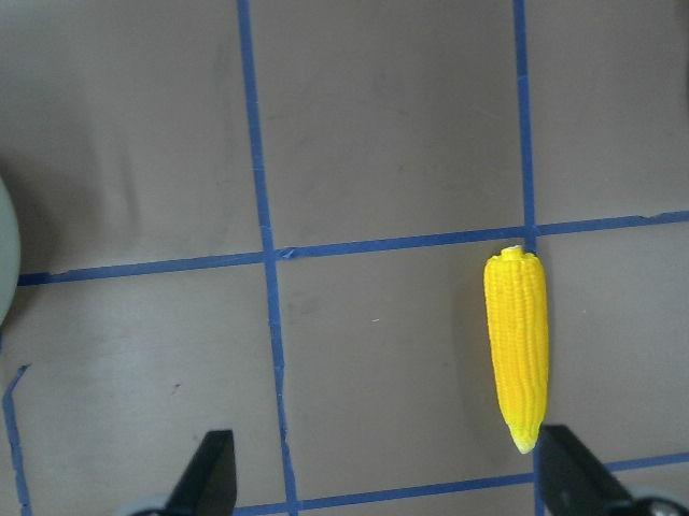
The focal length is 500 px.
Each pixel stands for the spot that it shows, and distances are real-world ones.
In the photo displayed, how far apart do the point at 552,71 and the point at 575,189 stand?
0.10 metres

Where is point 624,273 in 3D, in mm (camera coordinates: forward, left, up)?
(459, -257, -13)

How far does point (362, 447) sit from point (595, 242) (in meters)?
0.29

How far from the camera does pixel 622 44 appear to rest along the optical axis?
43.5cm

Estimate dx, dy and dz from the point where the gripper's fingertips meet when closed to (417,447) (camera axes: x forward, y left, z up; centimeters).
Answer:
(30.8, -5.5, -11.9)

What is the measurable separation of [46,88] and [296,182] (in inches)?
8.67

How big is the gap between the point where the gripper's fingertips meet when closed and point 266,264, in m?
0.30

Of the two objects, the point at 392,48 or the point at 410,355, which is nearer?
the point at 392,48

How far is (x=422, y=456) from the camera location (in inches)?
18.47

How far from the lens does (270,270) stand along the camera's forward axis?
17.38 inches

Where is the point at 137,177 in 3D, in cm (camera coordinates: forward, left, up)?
(42.6, 17.8, 7.0)

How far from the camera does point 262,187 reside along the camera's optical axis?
43.3 cm

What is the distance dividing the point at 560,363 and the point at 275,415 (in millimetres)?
269

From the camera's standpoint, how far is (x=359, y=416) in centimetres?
46.1

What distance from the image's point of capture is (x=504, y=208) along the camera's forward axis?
1.465 ft

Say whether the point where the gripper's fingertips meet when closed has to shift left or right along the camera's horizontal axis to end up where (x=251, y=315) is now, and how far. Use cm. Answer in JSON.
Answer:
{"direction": "left", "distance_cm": 9.6}

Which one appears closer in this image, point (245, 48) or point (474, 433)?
point (245, 48)

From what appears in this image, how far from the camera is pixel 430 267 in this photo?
0.45m

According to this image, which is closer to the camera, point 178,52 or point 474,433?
point 178,52

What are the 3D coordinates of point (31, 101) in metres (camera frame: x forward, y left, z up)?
(0.415, 0.262, 0.132)

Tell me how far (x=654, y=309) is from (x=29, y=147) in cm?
57.3

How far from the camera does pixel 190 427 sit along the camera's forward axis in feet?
1.49

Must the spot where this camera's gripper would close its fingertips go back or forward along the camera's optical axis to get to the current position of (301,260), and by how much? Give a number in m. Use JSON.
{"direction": "forward", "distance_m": 0.282}

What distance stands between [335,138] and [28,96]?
258mm

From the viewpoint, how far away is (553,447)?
13.5cm
